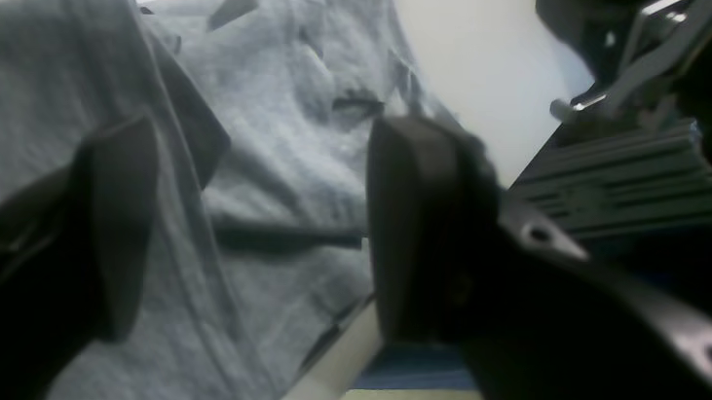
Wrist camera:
the T-shirt at column 279, row 80 camera range:
24.7 cm
estimated depth of point column 213, row 158:
21.2 cm
nearer to lens (point column 695, row 183 / point column 356, row 219):
point column 356, row 219
depth to point column 203, row 122:
20.3 cm
